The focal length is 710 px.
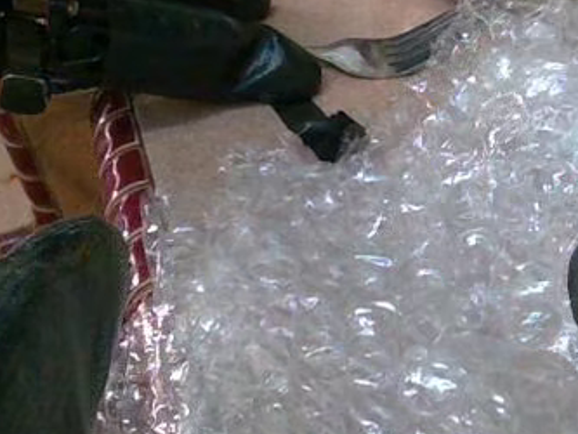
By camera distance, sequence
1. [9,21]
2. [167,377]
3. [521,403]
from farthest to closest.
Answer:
[9,21]
[167,377]
[521,403]

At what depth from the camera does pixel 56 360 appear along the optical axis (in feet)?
0.242

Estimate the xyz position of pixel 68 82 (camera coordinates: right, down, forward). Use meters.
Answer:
(-0.064, -0.039, 0.206)

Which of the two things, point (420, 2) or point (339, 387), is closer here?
point (339, 387)

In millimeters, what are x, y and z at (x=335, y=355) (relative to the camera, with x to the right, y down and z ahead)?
(9, 26, 133)

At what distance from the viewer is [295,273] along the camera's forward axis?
0.151 metres

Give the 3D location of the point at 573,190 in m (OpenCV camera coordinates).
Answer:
(0.057, -0.005, 0.138)

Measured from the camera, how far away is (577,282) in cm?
9.7

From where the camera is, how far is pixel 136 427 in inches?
5.64

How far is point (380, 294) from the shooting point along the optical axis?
139 millimetres

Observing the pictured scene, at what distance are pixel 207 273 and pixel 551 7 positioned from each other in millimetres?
105

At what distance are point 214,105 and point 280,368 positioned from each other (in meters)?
0.128

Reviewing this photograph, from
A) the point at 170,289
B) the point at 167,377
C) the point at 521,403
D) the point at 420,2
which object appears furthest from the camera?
the point at 420,2

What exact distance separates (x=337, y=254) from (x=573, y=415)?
0.195ft

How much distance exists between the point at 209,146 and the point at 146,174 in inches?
0.85

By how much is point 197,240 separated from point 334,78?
9.2 cm

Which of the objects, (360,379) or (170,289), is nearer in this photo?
(360,379)

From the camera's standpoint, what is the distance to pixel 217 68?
221 millimetres

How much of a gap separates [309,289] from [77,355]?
7.3cm

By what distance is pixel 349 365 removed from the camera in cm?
13.0

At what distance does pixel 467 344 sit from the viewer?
0.411 ft

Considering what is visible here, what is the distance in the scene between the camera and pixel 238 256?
16.2 cm

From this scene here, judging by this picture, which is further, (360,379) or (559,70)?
(559,70)
